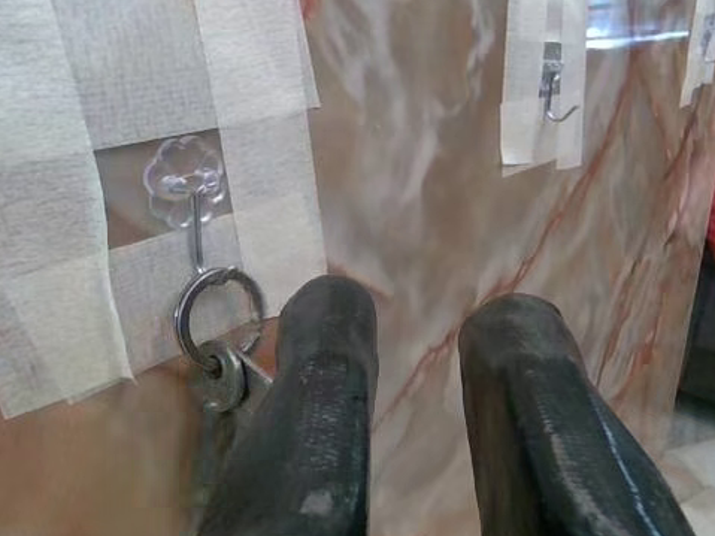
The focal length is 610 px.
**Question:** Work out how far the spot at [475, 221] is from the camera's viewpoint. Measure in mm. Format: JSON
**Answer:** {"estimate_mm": 265}

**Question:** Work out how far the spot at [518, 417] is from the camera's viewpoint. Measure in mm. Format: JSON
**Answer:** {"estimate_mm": 67}

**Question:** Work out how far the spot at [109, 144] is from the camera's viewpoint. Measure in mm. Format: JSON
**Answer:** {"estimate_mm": 133}

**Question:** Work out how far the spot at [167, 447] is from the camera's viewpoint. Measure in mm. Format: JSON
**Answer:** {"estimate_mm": 160}

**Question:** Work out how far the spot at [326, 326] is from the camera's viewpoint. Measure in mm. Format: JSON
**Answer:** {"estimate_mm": 91}

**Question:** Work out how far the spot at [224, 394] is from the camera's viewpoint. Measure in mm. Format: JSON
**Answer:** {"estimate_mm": 166}

